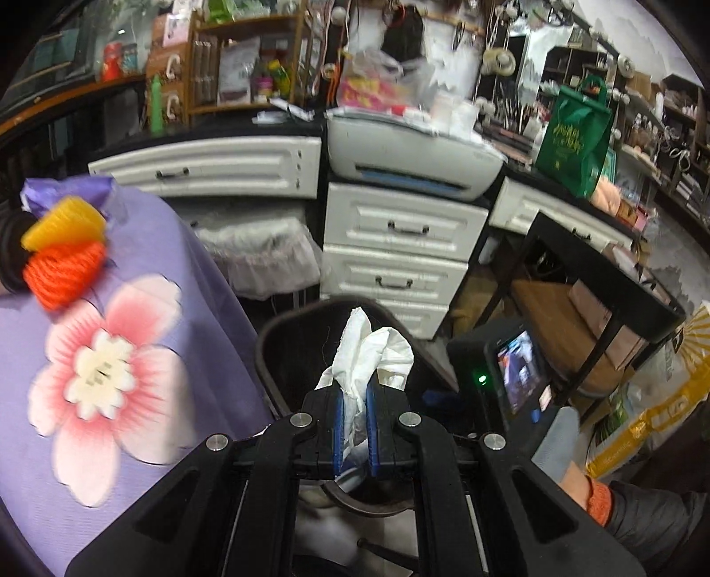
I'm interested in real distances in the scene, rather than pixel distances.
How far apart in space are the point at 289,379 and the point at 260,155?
0.490 meters

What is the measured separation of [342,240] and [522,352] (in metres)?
0.606

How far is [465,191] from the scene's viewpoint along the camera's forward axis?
598 mm

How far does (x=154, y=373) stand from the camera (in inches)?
4.62

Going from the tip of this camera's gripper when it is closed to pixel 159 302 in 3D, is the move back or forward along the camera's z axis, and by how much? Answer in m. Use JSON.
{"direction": "forward", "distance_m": 0.022}

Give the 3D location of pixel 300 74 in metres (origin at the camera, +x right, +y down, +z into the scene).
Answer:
(-0.171, -0.687, 0.616)

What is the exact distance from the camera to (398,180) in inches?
22.86

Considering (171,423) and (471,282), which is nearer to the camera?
(171,423)

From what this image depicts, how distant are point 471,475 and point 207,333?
0.180 meters

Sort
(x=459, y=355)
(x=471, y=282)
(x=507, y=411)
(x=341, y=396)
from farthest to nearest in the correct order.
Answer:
(x=471, y=282), (x=459, y=355), (x=507, y=411), (x=341, y=396)

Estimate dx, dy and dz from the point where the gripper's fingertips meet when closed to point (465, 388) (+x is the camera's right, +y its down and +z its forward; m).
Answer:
(0.065, 0.019, 0.015)

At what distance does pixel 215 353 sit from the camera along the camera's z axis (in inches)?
7.10

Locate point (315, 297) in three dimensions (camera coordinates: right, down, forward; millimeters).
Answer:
(-127, -2, 857)

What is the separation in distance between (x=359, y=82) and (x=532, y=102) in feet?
2.374

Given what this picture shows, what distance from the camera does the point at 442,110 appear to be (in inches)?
18.67

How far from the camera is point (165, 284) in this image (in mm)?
165

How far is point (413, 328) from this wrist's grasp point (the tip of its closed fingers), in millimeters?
846

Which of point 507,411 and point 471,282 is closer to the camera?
point 507,411

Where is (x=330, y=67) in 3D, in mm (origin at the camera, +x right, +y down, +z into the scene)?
(-81, -731, 629)

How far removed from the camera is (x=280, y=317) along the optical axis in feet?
1.231

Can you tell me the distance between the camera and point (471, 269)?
785 mm

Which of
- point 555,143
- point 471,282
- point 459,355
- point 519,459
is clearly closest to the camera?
point 519,459

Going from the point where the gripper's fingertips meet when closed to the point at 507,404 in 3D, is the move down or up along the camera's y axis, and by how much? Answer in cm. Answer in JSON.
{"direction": "down", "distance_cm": 2.5}

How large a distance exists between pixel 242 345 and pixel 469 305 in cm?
80.6

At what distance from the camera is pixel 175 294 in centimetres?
16.1

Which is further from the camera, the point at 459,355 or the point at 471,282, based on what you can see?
the point at 471,282

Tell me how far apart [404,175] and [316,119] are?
264mm
